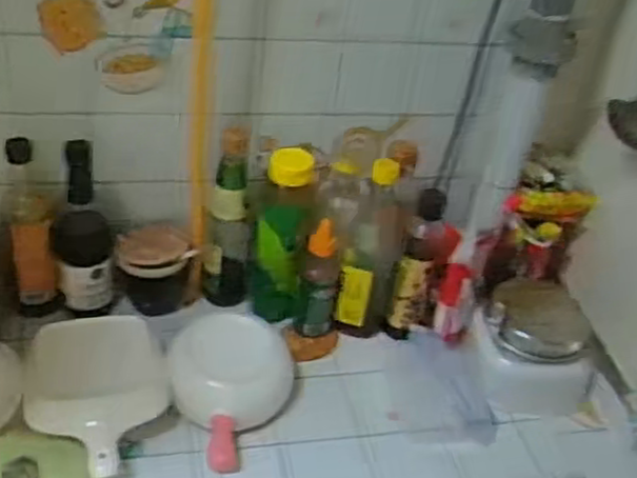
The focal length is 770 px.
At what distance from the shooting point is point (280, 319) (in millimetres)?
1031

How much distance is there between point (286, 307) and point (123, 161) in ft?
0.935

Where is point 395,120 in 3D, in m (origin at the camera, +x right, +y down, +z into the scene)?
(0.104, -0.160, 1.040)

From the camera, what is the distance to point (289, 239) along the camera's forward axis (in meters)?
0.969

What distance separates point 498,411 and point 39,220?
2.022ft

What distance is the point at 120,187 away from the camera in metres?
0.960

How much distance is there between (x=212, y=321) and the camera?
0.902 meters

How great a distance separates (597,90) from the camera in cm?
105.4

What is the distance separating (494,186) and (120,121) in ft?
1.613

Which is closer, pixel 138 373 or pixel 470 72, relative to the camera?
pixel 138 373

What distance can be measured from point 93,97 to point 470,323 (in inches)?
21.57

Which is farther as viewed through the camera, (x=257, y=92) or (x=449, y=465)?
(x=257, y=92)

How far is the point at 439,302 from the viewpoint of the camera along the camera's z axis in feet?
3.339

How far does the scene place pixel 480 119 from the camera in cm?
98.7

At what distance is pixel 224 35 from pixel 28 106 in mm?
247

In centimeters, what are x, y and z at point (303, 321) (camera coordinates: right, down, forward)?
(-2.0, 11.1, 102.4)

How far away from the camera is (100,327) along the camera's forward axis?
87.5 centimetres

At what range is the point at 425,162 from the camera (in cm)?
104.7

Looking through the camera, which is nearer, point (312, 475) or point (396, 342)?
point (312, 475)

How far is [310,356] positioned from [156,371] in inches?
9.99

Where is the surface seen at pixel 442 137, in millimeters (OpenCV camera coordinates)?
(165, -135, 1030)
